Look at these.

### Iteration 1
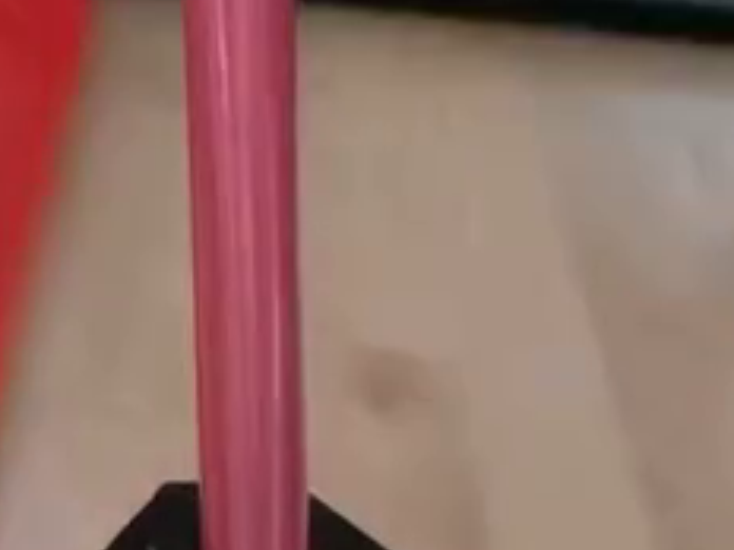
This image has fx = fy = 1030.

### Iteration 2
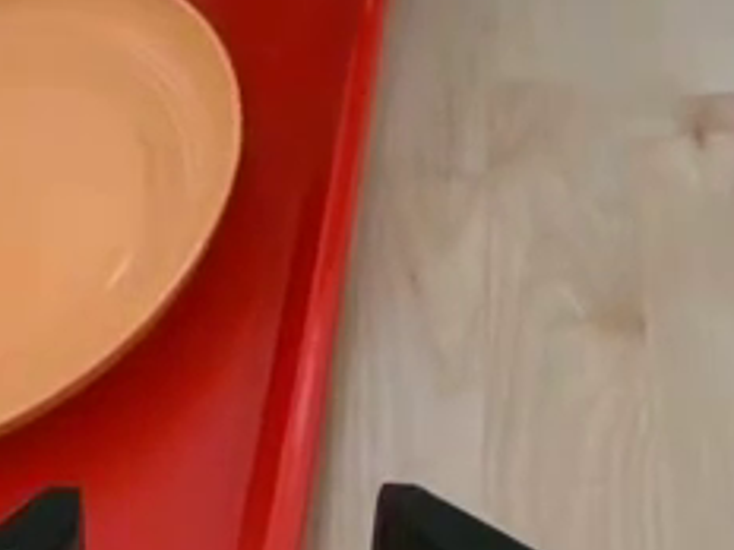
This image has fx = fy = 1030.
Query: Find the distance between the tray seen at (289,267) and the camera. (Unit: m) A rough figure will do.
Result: Around 0.37 m.
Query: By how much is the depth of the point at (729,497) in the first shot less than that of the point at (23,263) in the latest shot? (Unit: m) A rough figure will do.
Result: 0.07 m.
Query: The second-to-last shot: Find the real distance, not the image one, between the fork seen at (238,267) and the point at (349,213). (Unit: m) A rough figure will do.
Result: Around 0.29 m.
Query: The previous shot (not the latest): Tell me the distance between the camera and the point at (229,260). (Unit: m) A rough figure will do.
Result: Around 0.09 m.
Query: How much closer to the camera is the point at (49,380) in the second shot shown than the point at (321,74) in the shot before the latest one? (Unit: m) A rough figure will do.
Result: 0.10 m.
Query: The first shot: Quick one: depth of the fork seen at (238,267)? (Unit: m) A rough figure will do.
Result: Around 0.09 m.
